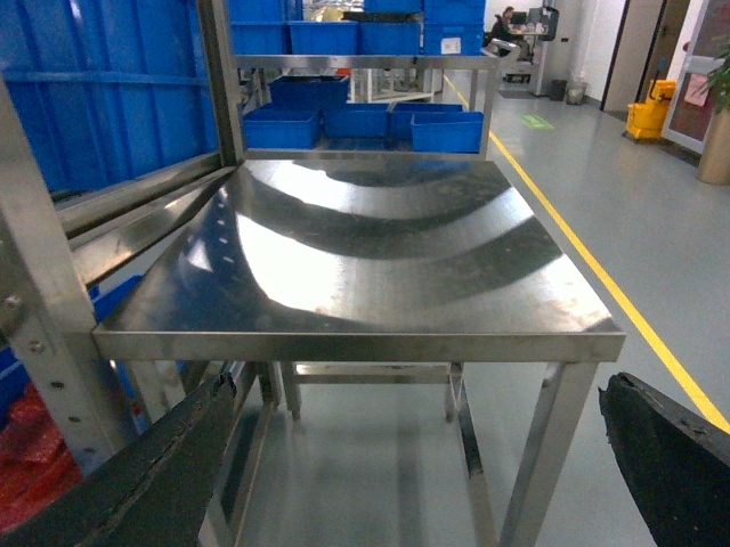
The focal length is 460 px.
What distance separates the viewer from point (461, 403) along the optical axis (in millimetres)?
1207

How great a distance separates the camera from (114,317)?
0.487m

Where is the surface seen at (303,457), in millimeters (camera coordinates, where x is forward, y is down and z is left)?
(1296, 494, 194)

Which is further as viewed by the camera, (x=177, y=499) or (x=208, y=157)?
(x=208, y=157)

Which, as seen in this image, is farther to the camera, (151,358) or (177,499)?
(151,358)

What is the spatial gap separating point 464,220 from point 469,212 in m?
0.037

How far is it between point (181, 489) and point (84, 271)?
1.586 feet

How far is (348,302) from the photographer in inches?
20.14

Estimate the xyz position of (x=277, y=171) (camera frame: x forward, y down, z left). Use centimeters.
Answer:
(94.0, -23.0, 19.4)

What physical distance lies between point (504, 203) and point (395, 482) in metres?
0.820

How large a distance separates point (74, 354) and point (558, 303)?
496mm

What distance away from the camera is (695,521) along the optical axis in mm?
77

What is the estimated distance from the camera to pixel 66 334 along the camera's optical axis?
42.9cm

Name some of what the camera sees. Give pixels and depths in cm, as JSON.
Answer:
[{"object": "bare steel desk", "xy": [366, 252], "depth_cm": 62.2}]

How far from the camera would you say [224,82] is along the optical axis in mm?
908

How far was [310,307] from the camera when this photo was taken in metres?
0.505

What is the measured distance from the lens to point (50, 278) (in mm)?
409

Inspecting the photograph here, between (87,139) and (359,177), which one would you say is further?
(359,177)
